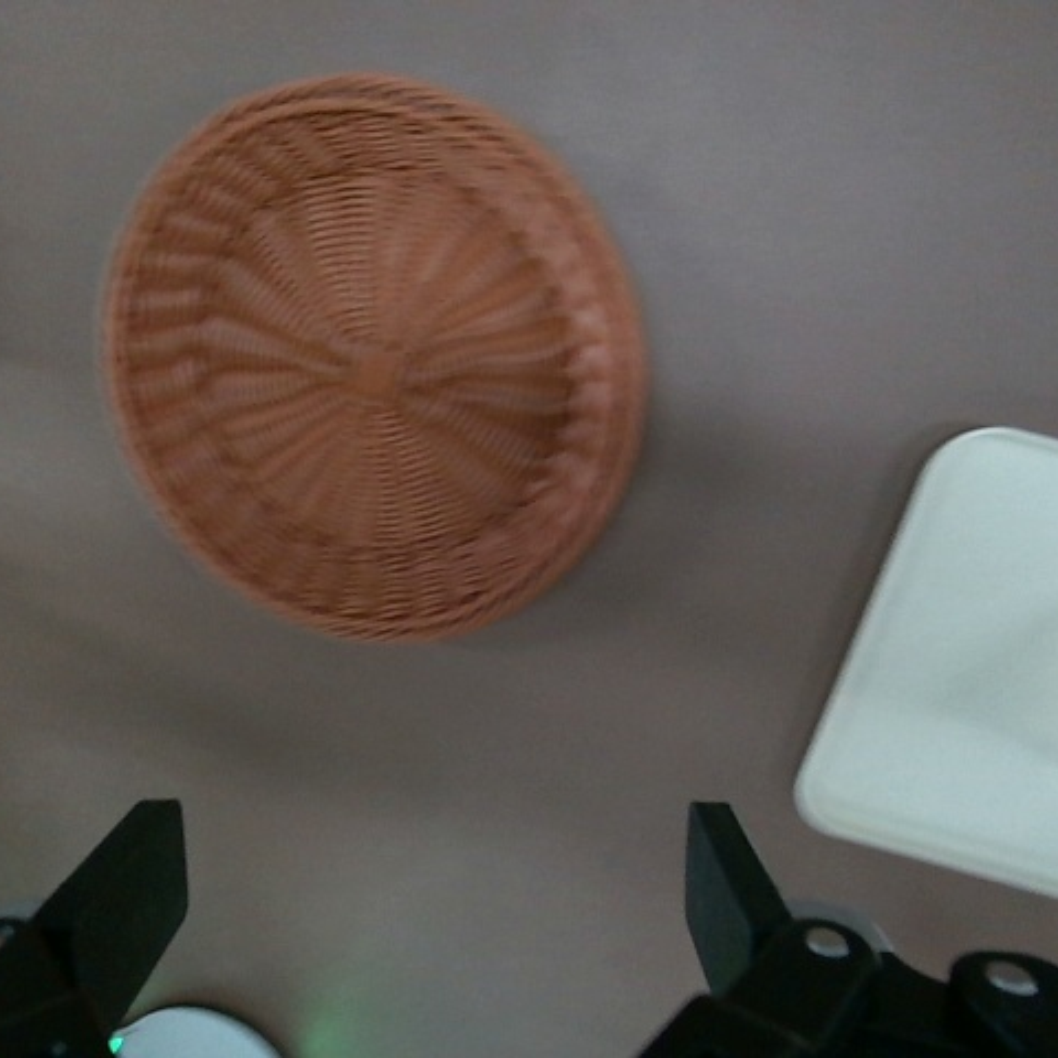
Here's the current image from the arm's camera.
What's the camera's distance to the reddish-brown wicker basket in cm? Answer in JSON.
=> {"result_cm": 49.1}
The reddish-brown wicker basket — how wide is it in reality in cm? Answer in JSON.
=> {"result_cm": 29.2}
